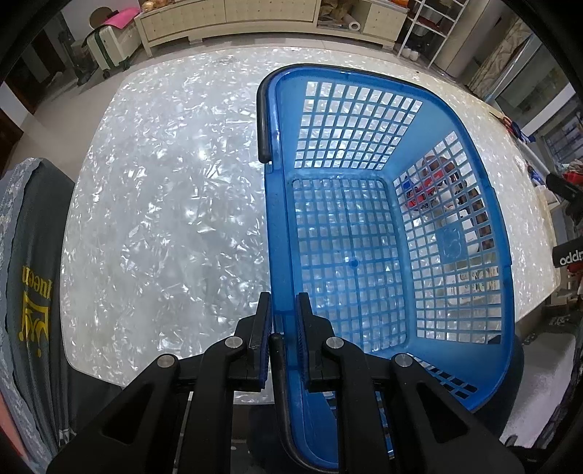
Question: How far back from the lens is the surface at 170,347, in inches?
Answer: 7.7

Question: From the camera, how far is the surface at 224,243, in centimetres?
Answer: 22.7

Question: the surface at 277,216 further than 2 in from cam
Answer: yes

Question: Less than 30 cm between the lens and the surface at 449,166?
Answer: yes

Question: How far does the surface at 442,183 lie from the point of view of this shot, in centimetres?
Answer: 17.5

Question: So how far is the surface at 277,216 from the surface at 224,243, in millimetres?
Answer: 140

